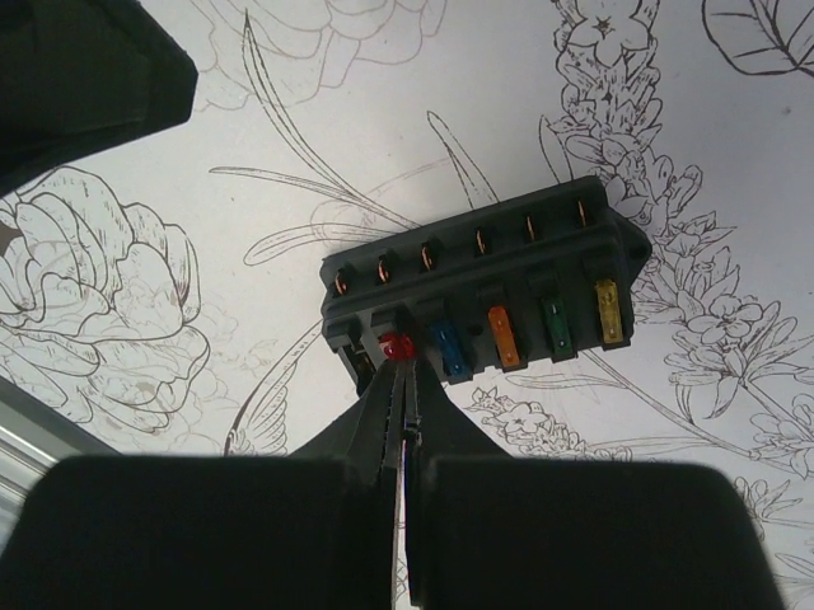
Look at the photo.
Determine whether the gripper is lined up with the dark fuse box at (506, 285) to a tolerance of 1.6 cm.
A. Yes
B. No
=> B
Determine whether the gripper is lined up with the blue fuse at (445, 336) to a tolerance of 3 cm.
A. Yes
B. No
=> A
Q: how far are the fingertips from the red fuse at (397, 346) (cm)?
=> 0.7 cm
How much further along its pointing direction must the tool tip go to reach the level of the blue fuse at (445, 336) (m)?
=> 0.006 m
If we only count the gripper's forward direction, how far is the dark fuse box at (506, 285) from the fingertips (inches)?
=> 0.6 in
